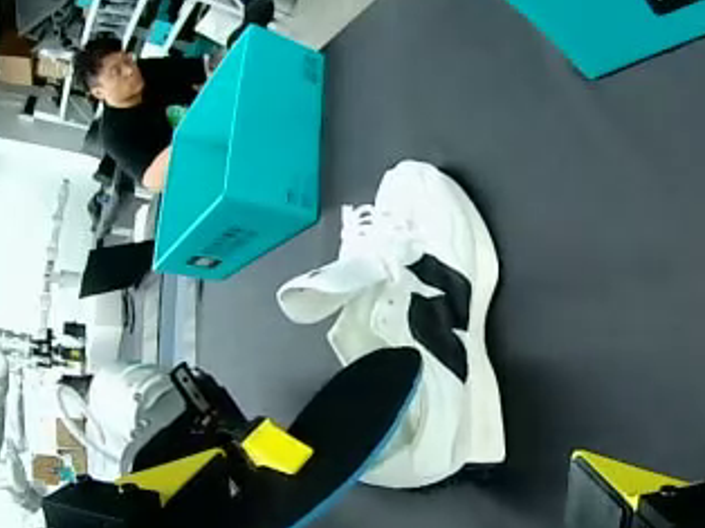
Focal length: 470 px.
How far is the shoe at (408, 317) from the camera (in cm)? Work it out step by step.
Real size ≈ 25.3 cm
Edge pixels: (353, 205), (483, 469)
Size in pixels = sqrt((483 - 353)^2 + (469 - 205)^2) = 294 px
Depth = focal length * real size / size in pixels = 470 * 25.3 / 294 = 40.4 cm
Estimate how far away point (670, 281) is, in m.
0.282
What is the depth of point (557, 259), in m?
0.351
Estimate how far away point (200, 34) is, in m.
3.258
